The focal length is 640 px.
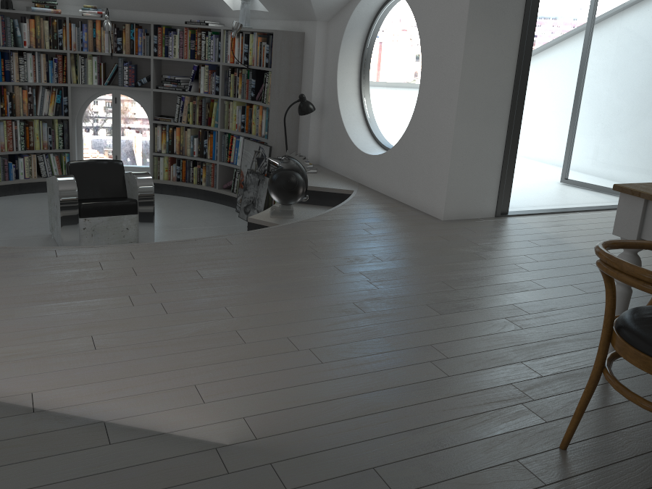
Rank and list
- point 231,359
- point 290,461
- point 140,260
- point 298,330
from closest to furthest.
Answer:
point 290,461 < point 231,359 < point 298,330 < point 140,260

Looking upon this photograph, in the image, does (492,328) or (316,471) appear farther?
(492,328)

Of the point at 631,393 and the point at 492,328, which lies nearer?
the point at 631,393

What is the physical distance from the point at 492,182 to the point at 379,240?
1300 mm

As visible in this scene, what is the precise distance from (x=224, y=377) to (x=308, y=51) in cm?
483

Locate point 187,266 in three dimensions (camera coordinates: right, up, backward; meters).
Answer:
(-0.77, -0.12, -3.59)

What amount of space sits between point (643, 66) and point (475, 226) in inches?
927

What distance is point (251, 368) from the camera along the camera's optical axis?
8.35 ft

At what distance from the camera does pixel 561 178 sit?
22.4 feet

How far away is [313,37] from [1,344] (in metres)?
4.78

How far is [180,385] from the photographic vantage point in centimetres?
239

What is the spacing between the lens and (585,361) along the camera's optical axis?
2.81m

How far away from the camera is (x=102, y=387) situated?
7.67 ft

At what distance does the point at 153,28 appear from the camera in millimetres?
7397

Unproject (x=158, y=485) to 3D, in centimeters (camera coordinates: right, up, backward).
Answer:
(-48, -68, -187)

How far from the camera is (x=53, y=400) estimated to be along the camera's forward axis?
2.24 metres

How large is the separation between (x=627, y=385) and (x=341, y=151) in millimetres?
4174

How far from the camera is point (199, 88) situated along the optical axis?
755cm

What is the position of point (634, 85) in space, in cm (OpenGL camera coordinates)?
(1208, 620, -2472)

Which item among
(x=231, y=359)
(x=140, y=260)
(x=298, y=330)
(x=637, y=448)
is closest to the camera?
(x=637, y=448)

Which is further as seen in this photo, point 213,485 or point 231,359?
point 231,359

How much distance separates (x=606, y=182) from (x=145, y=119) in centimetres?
2146

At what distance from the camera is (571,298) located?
11.6ft
